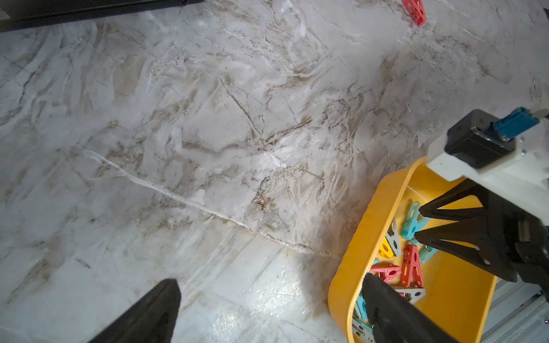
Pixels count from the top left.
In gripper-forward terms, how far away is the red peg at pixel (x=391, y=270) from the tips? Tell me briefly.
Estimated 11.8 cm.
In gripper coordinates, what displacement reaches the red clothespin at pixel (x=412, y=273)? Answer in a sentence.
You'd move 20.7 cm to the right, 15.7 cm down and 13.0 cm forward.
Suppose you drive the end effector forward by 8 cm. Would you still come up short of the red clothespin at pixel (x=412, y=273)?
Yes.
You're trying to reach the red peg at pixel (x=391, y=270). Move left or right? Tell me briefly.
The red peg at pixel (x=391, y=270)? right.
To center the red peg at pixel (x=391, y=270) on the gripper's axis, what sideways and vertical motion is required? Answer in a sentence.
To line the gripper up with the red peg at pixel (x=391, y=270) in its own frame, it should move 16.3 cm to the right and 13.6 cm down.
